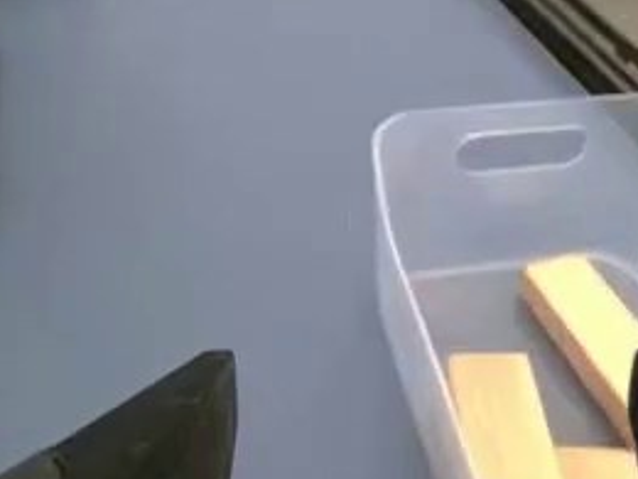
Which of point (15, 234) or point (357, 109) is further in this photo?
point (357, 109)

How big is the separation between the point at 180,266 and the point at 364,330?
8.7 cm

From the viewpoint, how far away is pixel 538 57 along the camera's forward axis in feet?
1.64

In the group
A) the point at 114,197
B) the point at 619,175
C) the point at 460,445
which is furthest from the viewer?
the point at 114,197

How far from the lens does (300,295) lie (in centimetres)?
34.2

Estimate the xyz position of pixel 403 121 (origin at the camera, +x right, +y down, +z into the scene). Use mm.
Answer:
(32, -44, 299)

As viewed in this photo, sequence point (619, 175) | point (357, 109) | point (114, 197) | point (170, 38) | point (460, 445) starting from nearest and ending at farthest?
point (460, 445) → point (619, 175) → point (114, 197) → point (357, 109) → point (170, 38)

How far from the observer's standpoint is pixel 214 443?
91 millimetres

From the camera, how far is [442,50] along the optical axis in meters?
0.50

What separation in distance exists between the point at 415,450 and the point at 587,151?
14.3 cm

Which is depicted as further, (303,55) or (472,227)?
(303,55)

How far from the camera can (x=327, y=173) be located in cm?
40.5

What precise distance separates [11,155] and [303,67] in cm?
17.4

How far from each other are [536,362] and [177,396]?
250mm

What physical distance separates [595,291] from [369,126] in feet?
0.56

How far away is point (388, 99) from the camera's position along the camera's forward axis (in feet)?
1.50

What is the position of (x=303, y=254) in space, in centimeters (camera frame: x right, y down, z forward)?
(-0.7, 0.7, 36.0)

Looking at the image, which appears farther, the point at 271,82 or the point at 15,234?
the point at 271,82

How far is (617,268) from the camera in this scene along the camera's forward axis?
1.165ft

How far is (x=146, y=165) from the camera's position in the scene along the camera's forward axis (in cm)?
40.6

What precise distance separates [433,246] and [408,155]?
0.176ft

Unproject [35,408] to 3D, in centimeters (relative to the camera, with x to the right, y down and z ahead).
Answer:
(-10.4, 6.3, 29.6)

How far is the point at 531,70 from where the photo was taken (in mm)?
488
